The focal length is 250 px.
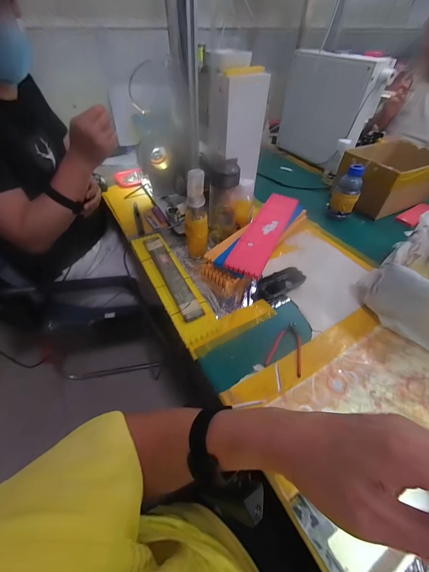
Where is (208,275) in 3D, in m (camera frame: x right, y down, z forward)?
(-0.014, -0.026, 0.592)

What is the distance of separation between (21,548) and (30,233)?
0.698 meters

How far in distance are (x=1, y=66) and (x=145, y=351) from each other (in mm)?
1123

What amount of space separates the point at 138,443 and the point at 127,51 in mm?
1576

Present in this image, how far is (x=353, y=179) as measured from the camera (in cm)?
72.4

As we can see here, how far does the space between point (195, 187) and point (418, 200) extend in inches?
31.63

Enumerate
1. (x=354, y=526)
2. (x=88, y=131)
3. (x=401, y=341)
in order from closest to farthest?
(x=354, y=526) → (x=401, y=341) → (x=88, y=131)

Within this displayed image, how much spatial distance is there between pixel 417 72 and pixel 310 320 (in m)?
1.340

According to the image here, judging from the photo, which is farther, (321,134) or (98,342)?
(98,342)

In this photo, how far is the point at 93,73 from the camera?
1128 millimetres

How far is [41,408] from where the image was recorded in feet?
4.762

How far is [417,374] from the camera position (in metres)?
0.453

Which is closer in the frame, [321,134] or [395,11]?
[321,134]

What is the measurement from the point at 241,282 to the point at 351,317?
0.250 metres

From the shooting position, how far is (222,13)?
1073 mm

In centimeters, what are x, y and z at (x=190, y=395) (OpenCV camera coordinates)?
(-11.7, 54.3, 121.6)

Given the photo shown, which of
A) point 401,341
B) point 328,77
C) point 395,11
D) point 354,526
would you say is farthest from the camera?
point 395,11

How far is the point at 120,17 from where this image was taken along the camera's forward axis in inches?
41.36

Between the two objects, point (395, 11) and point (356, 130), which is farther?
point (395, 11)

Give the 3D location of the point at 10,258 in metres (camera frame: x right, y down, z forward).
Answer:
(-0.654, -0.089, 0.788)

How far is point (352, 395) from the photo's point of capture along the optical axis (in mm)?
423

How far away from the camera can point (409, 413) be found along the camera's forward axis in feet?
1.332

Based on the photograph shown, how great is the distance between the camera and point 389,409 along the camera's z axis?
0.407 meters
